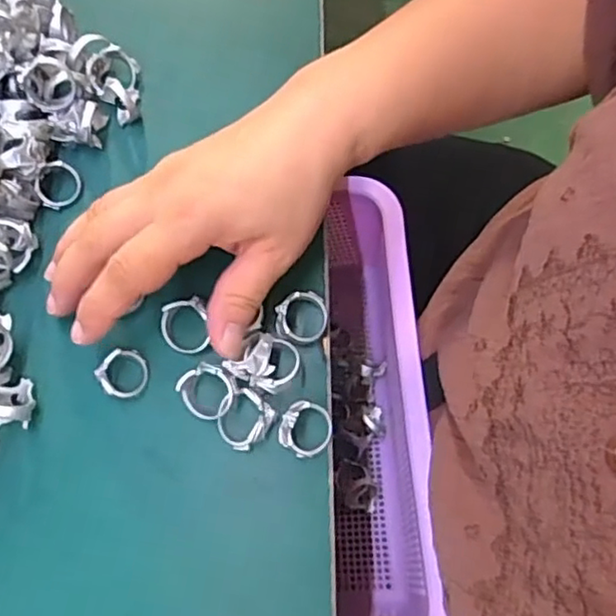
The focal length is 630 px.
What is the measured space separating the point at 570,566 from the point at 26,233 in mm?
269

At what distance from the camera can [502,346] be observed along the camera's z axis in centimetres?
25.3

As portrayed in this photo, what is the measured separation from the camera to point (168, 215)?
0.257 m

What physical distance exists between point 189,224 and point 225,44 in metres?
0.152

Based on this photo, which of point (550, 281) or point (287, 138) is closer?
point (550, 281)

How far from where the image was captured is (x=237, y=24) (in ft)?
1.169

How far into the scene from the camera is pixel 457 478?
0.270 meters

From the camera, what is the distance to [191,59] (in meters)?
0.351

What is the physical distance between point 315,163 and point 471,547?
167 millimetres

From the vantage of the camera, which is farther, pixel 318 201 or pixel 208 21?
pixel 208 21

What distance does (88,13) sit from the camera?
0.359 metres

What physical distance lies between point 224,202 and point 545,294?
0.421 feet

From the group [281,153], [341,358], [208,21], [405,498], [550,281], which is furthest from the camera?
[341,358]

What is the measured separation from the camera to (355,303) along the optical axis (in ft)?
1.583

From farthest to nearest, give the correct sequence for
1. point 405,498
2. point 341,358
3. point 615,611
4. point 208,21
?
point 341,358
point 405,498
point 208,21
point 615,611

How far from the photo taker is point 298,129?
269 millimetres

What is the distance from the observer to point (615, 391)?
19.3 centimetres

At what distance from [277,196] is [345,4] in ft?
3.638

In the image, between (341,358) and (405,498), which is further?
(341,358)

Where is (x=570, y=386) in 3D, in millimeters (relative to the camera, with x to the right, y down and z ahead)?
(85, 26, 204)

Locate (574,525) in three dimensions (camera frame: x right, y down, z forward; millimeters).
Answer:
(81, 66, 192)

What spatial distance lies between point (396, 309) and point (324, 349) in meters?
0.111

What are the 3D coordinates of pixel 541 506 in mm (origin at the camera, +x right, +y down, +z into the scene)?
(77, 65, 207)
